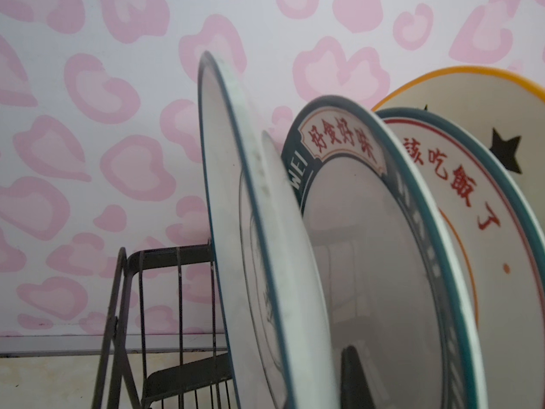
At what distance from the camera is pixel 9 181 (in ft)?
1.122

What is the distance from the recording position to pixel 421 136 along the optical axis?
0.133 m

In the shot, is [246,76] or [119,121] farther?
[119,121]

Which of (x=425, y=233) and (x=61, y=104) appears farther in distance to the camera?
(x=61, y=104)

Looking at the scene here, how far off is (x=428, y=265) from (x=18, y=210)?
1.370ft

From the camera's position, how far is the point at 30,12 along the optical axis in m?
0.266

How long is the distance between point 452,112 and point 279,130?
201 millimetres

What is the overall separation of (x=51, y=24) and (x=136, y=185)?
0.144 m

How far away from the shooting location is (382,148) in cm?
9.2

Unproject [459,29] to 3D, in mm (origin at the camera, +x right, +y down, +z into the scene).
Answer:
(188, -165, 260)

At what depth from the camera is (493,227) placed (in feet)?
0.331

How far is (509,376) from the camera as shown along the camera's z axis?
92 mm

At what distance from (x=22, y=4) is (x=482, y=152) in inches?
13.43

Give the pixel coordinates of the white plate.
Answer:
(255, 227)

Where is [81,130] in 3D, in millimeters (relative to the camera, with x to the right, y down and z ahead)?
(-178, -67, 316)

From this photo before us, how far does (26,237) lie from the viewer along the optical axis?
0.379 meters

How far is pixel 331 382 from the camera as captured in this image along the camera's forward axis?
65 millimetres

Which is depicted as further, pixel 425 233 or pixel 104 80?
pixel 104 80
